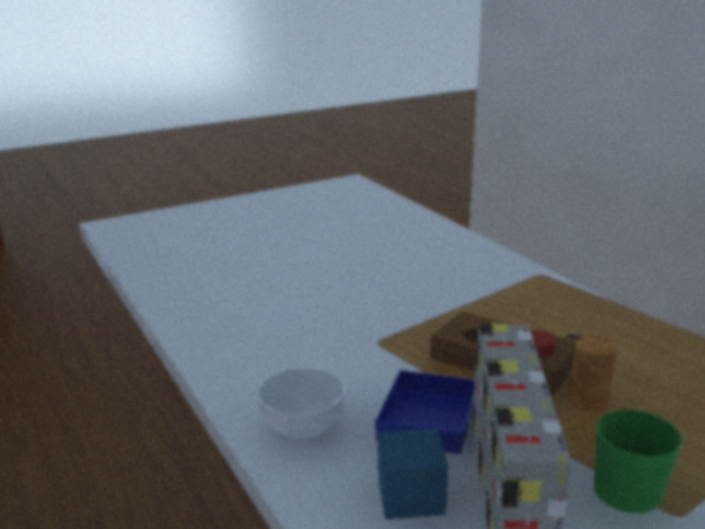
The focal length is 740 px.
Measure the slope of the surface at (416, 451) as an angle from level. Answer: approximately 0°
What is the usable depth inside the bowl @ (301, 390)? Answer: approximately 40 millimeters
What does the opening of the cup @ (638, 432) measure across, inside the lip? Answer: approximately 63 millimeters
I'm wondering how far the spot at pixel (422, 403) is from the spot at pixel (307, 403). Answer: approximately 116 millimeters
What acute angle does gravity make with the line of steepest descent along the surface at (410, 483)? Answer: approximately 0°
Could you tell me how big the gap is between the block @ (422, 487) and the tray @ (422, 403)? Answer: approximately 34 millimeters
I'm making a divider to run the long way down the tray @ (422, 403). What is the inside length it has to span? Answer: approximately 91 millimeters
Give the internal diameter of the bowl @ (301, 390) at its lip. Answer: approximately 80 millimeters
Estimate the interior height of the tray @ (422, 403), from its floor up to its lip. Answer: approximately 22 millimeters
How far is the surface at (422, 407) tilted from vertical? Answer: approximately 90°
